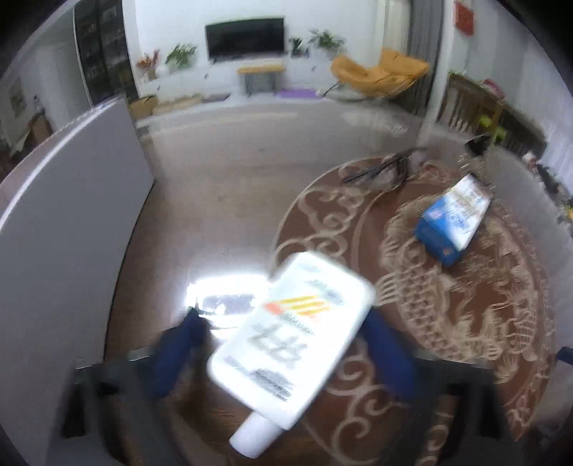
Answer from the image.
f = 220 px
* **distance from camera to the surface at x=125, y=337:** 0.12 meters
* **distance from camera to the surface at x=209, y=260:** 0.16 meters
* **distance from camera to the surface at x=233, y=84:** 2.03 meters
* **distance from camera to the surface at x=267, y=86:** 2.06 meters
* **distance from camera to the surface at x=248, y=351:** 0.09 meters
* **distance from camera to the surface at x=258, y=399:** 0.08 meters
